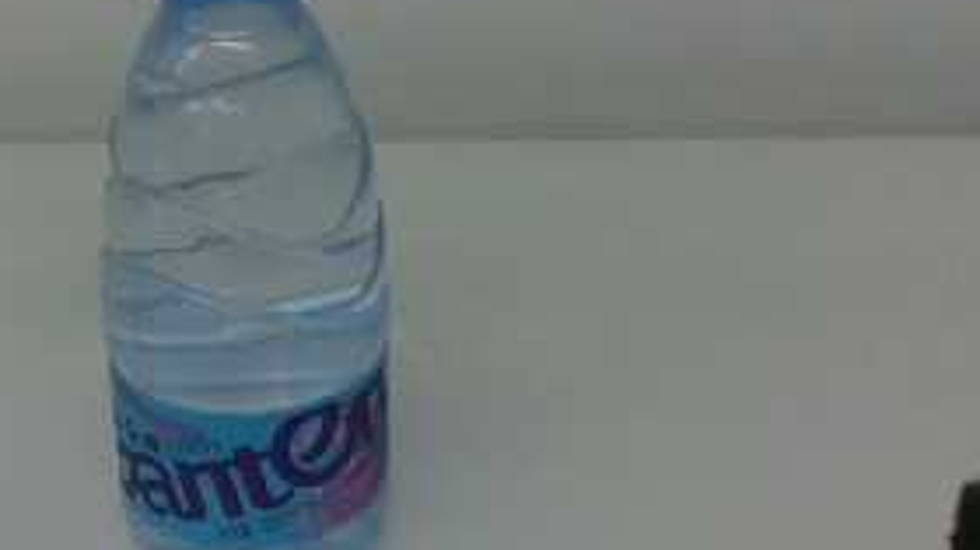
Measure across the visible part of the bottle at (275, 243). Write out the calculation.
Actual size ≈ 5.8 cm
Edges: (106, 243), (383, 243)
Size in the image = 383 - 106 = 277 px
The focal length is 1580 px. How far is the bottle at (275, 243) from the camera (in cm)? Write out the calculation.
Depth = focal length * actual size / size in the image = 1580 * 5.8 / 277 = 33.1 cm
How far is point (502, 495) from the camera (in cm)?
40.6
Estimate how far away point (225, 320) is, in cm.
32.0
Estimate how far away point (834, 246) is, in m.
0.51
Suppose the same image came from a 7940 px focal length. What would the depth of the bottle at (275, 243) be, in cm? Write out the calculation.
Depth = focal length * actual size / size in the image = 7940 * 5.8 / 277 = 166.3 cm
